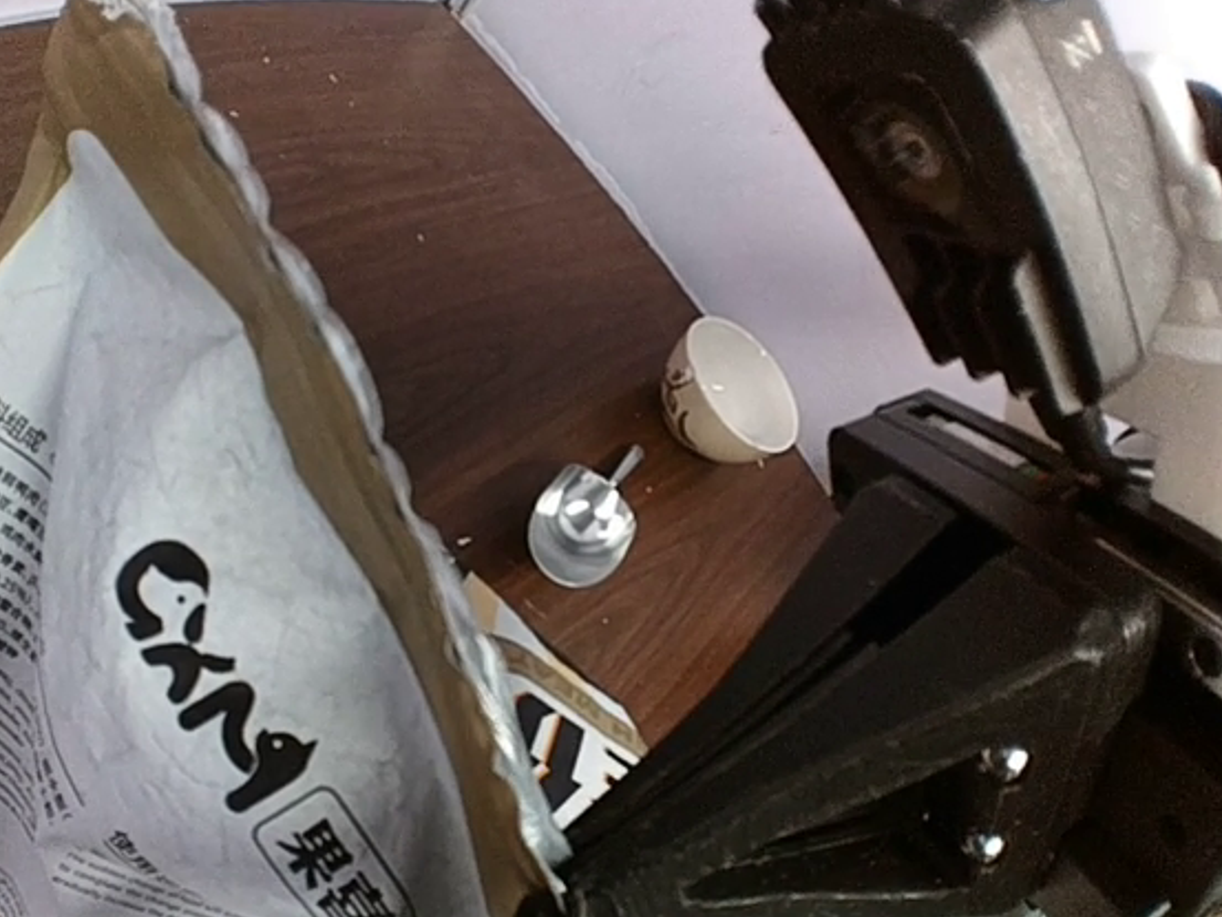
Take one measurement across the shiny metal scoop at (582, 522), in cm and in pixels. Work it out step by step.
Physical size: about 7.2 cm
Edges: (577, 587), (587, 468)
Size in the image = sqrt((587 - 577)^2 + (587 - 468)^2) = 119 px
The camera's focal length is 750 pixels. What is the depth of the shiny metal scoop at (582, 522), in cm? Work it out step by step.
Depth = focal length * physical size / size in the image = 750 * 7.2 / 119 = 45.4 cm
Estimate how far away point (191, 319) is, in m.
0.10
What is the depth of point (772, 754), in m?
0.09
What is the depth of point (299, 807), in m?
0.10
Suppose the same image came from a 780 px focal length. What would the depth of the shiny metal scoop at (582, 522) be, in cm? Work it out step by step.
Depth = focal length * physical size / size in the image = 780 * 7.2 / 119 = 47.2 cm
